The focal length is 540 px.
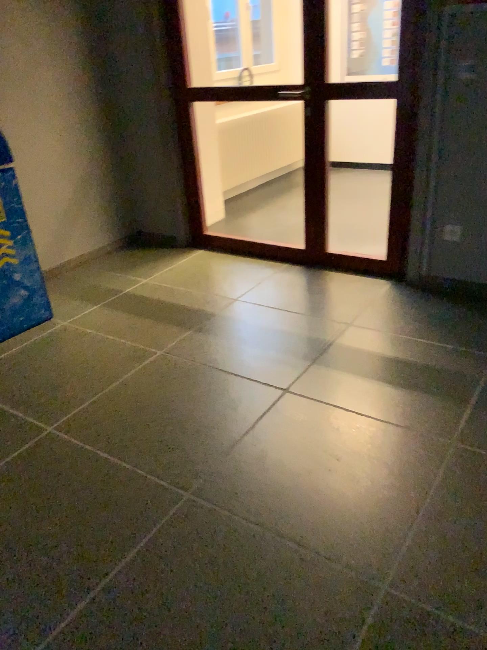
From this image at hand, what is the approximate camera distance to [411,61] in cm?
273

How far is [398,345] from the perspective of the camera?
2582 mm

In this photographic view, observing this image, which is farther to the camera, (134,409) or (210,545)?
(134,409)

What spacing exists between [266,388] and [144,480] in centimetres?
69

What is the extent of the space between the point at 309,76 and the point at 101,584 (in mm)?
2818

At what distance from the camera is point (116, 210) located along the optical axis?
415 cm

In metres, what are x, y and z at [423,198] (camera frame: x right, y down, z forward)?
(0.99, -0.66, 2.94)

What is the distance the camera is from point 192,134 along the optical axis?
3.81 meters

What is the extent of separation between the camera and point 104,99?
12.6 feet

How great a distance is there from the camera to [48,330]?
301cm

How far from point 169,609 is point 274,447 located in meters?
0.71

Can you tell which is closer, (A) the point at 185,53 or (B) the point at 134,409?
(B) the point at 134,409

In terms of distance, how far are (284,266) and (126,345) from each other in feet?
4.33

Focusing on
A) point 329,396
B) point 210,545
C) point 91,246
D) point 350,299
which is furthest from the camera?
point 91,246

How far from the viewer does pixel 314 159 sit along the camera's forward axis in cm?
331

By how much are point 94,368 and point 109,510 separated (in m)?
0.95

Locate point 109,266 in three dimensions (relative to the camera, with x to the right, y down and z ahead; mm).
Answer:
(-958, -368, 3863)

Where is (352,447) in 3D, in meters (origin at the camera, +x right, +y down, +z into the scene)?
(0.40, 0.47, 1.97)

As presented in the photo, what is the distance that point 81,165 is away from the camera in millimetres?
3771

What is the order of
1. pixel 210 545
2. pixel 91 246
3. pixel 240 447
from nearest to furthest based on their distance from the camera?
pixel 210 545 → pixel 240 447 → pixel 91 246

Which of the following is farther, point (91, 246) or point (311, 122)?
point (91, 246)

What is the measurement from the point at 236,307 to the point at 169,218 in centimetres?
133

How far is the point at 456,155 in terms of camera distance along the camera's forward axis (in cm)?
276
